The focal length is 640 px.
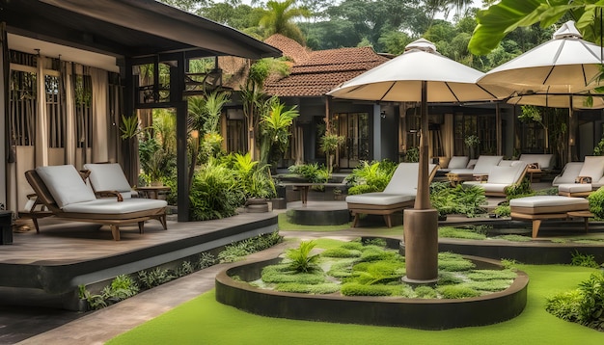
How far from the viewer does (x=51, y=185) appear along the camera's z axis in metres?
7.57

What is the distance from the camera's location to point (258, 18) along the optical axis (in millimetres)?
34594

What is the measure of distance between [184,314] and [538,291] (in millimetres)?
3323

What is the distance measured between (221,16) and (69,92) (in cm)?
2790

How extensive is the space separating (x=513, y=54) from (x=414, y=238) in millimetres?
24843

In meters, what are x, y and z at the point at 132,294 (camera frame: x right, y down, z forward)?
(-1.66, 1.20, 6.26)

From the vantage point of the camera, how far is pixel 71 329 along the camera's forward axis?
499 centimetres

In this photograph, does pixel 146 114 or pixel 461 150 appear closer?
pixel 146 114

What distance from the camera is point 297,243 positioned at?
955 cm

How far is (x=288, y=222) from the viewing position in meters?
12.3

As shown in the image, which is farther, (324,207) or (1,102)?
(324,207)

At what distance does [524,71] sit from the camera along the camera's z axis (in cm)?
853

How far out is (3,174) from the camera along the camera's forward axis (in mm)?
8234

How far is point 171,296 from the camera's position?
6.17 m

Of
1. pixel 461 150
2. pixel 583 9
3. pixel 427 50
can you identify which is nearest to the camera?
pixel 583 9

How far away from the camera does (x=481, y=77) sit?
6.43m

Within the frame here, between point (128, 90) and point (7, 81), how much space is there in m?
2.44

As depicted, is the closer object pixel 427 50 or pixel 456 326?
pixel 456 326

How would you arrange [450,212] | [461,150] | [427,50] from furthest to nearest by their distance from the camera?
[461,150], [450,212], [427,50]

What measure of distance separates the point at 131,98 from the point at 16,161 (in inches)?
82.4

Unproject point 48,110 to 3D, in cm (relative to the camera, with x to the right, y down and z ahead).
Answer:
(-399, -98, 1005)

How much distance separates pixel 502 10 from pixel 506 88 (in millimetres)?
4487

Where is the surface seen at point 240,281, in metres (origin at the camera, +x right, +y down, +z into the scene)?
(-0.56, 0.99, 5.79)
